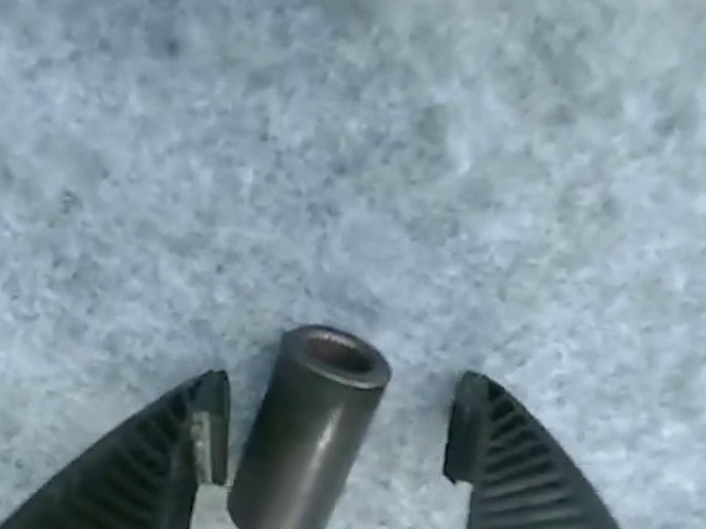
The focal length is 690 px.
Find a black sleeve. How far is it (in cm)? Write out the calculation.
Pixel: (308, 440)
Opposite edges: (255, 421), (355, 456)
Apparent size = sqrt((355 - 255)^2 + (456 - 421)^2) = 106 px
Real size ≈ 1.8 cm
Depth = focal length * real size / apparent size = 690 * 1.8 / 106 = 11.7 cm
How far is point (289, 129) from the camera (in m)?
0.105
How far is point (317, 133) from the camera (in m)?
0.106
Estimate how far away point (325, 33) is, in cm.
10.1
